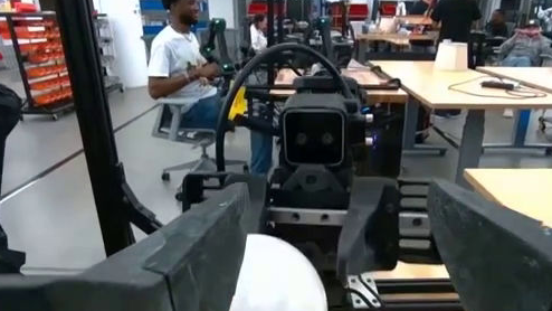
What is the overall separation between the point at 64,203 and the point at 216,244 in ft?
9.389

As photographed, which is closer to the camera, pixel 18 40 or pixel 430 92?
pixel 430 92

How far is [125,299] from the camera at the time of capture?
0.049 metres

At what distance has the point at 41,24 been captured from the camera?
3.907 meters

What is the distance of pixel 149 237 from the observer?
74 mm

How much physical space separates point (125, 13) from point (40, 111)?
166.9 cm

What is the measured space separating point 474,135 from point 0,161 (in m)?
1.994

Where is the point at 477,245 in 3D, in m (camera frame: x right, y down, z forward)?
(0.046, 0.020, 0.079)

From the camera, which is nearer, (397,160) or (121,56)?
(397,160)

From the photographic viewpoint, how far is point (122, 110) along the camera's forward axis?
4.479m

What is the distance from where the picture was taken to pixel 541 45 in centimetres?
313.5

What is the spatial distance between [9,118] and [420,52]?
3209 millimetres

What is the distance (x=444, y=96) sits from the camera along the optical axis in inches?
69.47

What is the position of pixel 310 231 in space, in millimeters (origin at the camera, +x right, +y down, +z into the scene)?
(23, 50, 244)

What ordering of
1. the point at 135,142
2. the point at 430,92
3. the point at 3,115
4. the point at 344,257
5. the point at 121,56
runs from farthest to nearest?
the point at 121,56, the point at 135,142, the point at 430,92, the point at 3,115, the point at 344,257

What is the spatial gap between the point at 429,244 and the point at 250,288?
16.1 cm

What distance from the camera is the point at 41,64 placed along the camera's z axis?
397.9 cm

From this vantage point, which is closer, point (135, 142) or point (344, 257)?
point (344, 257)

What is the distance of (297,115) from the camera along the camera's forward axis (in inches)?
9.67

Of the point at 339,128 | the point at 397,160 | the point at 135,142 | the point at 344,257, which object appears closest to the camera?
the point at 344,257

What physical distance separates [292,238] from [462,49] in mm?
2713

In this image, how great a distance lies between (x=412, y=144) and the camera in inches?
121.98

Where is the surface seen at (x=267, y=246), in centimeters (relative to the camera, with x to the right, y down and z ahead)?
(-0.3, 3.2, 13.0)
